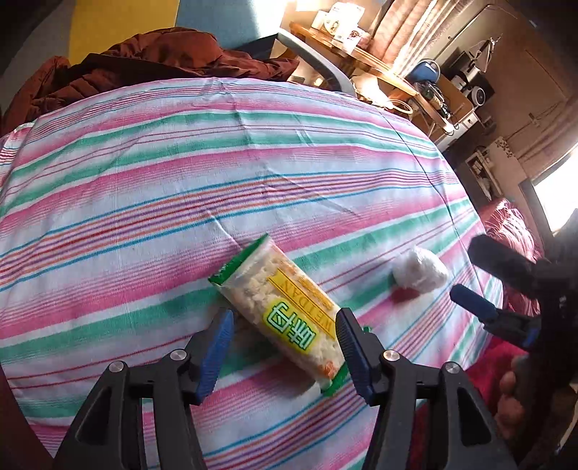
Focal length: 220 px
Would the cracker packet be narrow enough to fit between fingers spread 3 cm apart?

No.

Horizontally in the image, is the cracker packet on the left or the right of the striped cloth near (131, 191)?

right

Hey, in this wrist-cam shot, is the striped cloth near (131, 191) down or up from the cracker packet?

up

